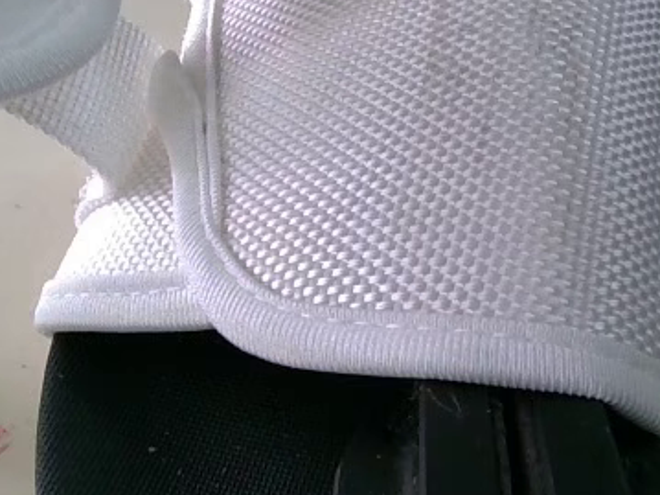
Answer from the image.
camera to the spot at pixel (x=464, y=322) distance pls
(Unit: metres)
0.069 metres.
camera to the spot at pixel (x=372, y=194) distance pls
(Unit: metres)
0.082 metres.
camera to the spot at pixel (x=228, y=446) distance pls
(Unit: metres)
0.101 metres.
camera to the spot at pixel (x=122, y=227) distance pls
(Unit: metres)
0.117 metres.
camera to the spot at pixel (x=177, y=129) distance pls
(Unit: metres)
0.107 metres.
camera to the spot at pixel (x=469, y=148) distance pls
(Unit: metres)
0.081 metres.
